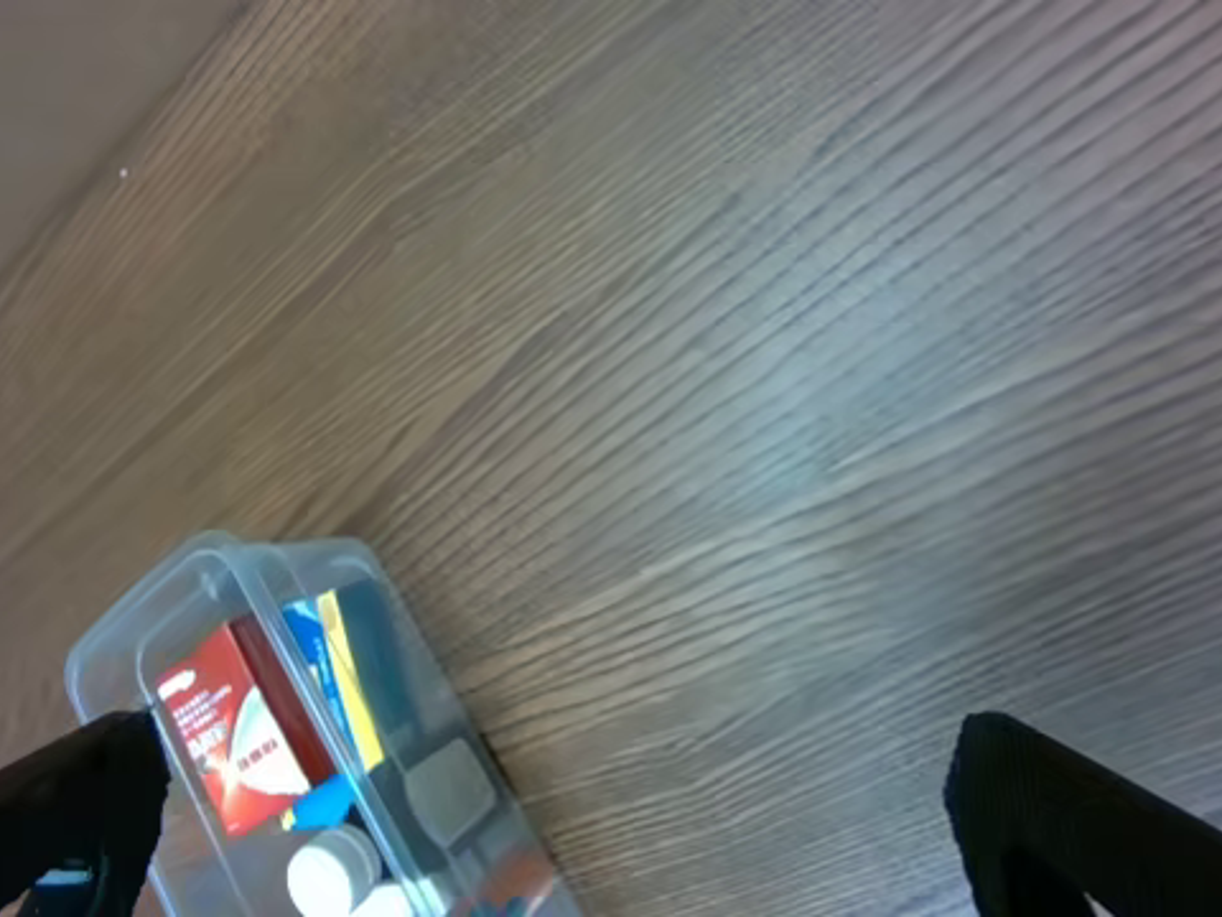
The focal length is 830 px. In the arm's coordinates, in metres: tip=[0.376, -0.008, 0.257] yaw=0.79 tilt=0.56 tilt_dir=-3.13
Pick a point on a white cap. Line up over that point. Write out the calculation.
White cap: at (334, 869)
Going straight down, the gripper lands at: (811, 513)
Error right in the picture ≈ -0.153 m
Error up in the picture ≈ -0.129 m
Picture right, in the arm's axes = (cos(yaw), sin(yaw)) = (cos(0.79), sin(0.79)) = (0.704, 0.710)
Picture up, in the arm's axes = (-sin(yaw), cos(yaw)) = (-0.710, 0.704)
Move = error right × picture right + error up × picture up = -0.153 × (0.704, 0.710) + (-0.129) × (-0.710, 0.704) = (-0.016, -0.199) m
Goal = tip + move = (0.376, -0.008) + (-0.016, -0.199) = (0.360, -0.207) m
Distance to move = √((-0.016)² + (-0.199)²) = 0.200 m
Lined up before the move (within 0.02 m)? 0.200 ≥ 0.02, so no
